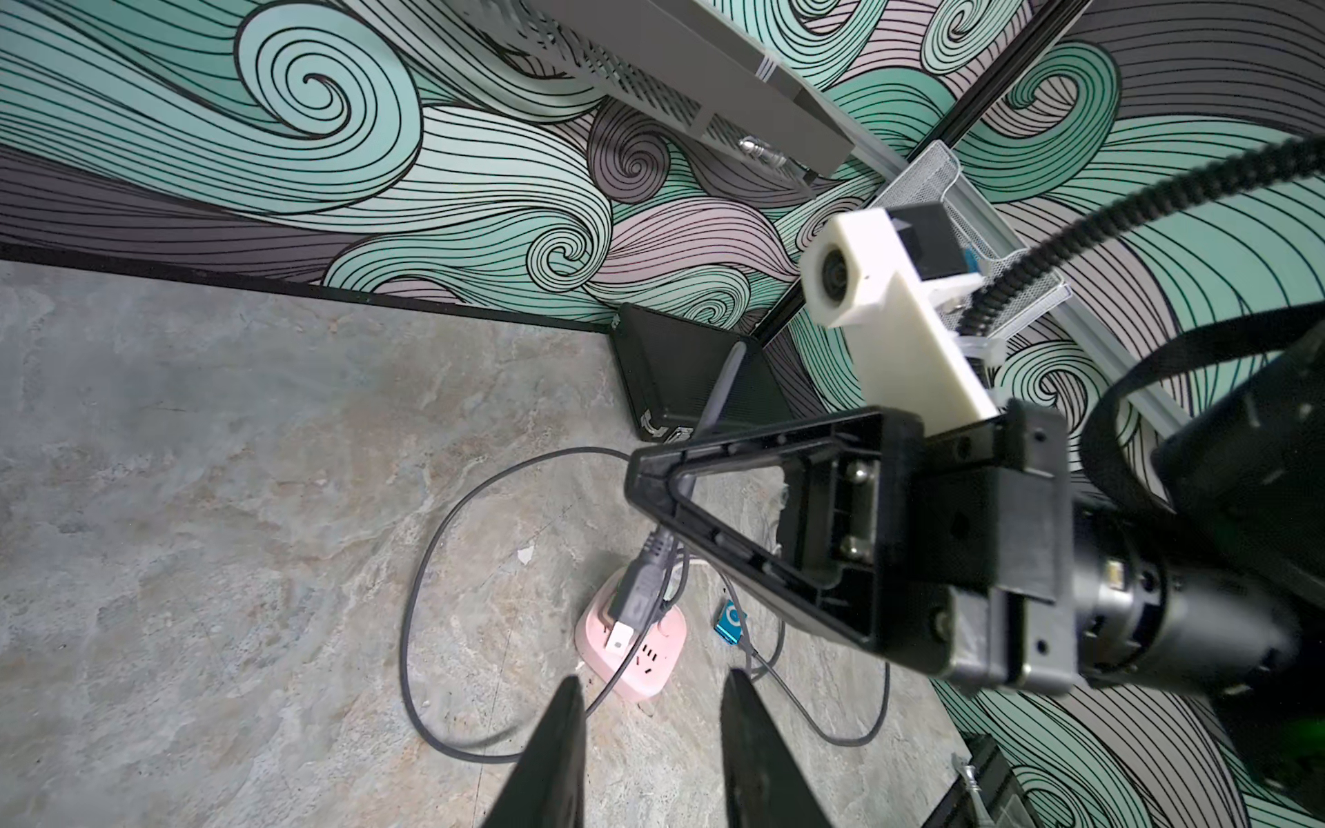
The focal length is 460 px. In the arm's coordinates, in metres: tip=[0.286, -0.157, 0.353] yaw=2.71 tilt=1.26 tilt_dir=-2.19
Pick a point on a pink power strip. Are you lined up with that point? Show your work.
Pink power strip: pixel (642, 682)
Spot straight below the gripper: (401, 822)
Error right in the picture ≈ 0.174 m
Error up in the picture ≈ 0.099 m
Picture right, in the arm's axes = (cos(yaw), sin(yaw)) = (cos(2.71), sin(2.71)) = (-0.908, 0.418)
Picture up, in the arm's axes = (-sin(yaw), cos(yaw)) = (-0.418, -0.908)
Move = error right × picture right + error up × picture up = 0.174 × (-0.908, 0.418) + 0.099 × (-0.418, -0.908) = (-0.199, -0.017) m
Goal = tip + move = (0.286, -0.157) + (-0.199, -0.017) = (0.087, -0.174) m
Distance to move = √((-0.199)² + (-0.017)²) = 0.200 m
Lined up (within 0.02 m)? 0.200 ≥ 0.02, so no
